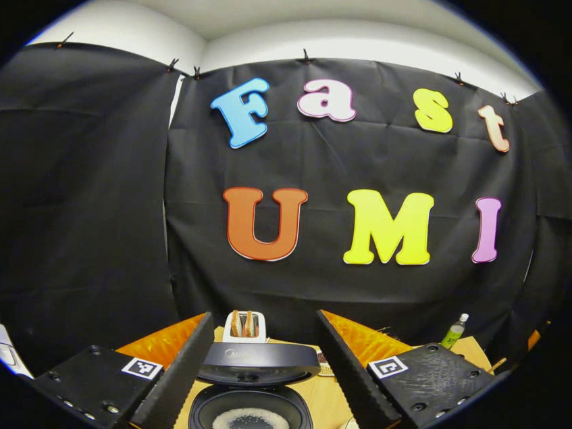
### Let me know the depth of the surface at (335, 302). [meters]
0.712 m.

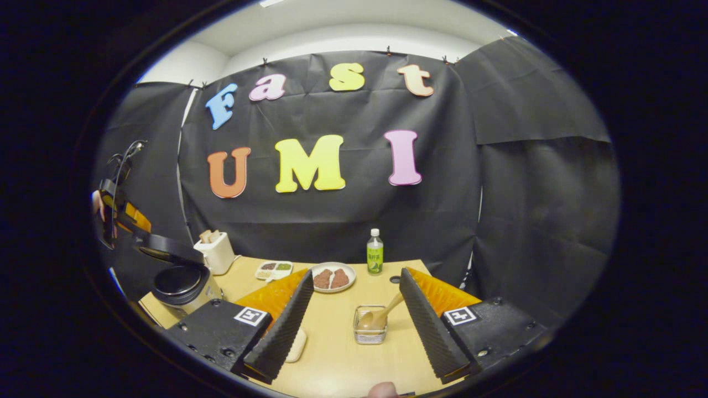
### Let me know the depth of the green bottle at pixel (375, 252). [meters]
0.632 m.

